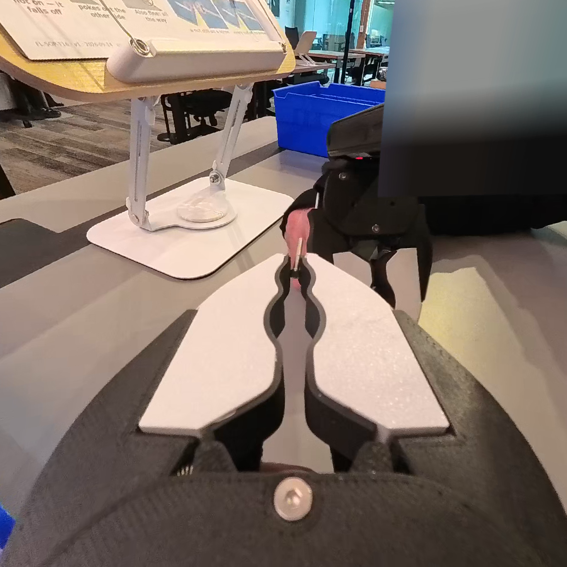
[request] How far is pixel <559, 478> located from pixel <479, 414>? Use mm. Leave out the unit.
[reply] 183
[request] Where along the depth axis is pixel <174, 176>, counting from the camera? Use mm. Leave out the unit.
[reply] 503
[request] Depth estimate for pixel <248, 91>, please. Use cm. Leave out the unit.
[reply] 35.7
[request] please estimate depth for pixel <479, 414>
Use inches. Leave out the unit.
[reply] 2.5
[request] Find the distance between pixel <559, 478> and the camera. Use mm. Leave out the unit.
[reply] 174
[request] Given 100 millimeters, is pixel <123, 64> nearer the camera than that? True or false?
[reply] false
